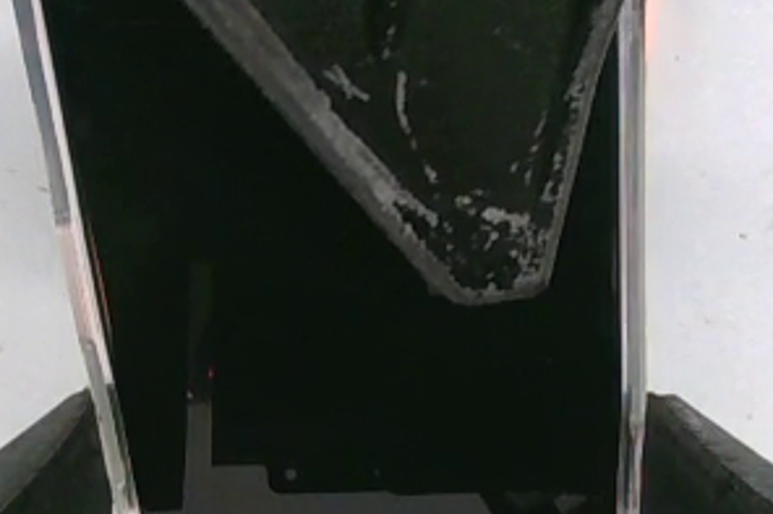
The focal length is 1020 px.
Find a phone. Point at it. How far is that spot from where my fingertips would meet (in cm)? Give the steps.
Where the fingertips would meet: at (382, 411), depth: about 14.9 cm
Phone: at (372, 476), depth: about 14.6 cm
Ahead = object depth - fingertip depth = 14.6 - 14.9 = -0.3 cm
Right of the fingertips: about -0.1 cm
Down from the fingertips: about 0.9 cm
Straight-line distance = sqrt(ahead^2 + right^2 + down^2) = sqrt((-0.3)^2 + (-0.1)^2 + 0.9^2) = 1.0 cm
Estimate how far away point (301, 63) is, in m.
0.095
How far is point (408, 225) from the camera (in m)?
0.108
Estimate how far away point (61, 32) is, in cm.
12.3
